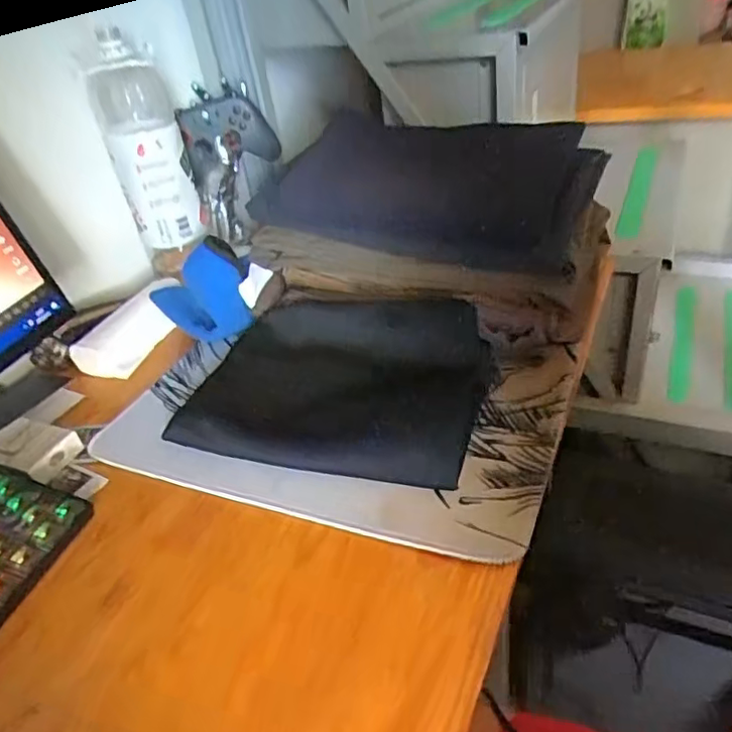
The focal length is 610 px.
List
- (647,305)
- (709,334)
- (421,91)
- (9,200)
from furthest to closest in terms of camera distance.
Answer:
(709,334) → (647,305) → (421,91) → (9,200)

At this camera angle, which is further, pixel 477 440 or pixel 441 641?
pixel 477 440

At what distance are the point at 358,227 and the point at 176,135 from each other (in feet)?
1.19

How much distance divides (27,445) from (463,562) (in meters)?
0.42

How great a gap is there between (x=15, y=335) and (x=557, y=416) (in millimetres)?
486

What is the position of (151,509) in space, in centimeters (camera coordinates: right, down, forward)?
(-18.2, 12.2, 52.0)

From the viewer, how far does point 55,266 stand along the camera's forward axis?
725mm

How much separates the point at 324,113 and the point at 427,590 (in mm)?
796

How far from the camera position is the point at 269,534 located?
482 millimetres

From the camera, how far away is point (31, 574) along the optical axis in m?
0.46

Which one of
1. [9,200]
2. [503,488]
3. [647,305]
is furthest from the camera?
[647,305]

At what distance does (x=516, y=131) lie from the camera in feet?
2.19

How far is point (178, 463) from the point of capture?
0.55 m

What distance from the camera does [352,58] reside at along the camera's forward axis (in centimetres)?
80.8

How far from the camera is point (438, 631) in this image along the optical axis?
400 millimetres

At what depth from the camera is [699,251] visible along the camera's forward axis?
136.1 centimetres

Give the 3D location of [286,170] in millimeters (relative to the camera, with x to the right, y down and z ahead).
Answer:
(-119, -292, 916)

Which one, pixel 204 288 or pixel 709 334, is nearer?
pixel 204 288

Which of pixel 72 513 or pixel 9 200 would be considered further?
pixel 9 200

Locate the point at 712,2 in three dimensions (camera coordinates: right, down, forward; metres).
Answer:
(1.280, -1.343, 2.258)

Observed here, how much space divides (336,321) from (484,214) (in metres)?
0.35

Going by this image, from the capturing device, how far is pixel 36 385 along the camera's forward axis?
69.9 cm

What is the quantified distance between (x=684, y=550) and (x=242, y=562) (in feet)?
2.76
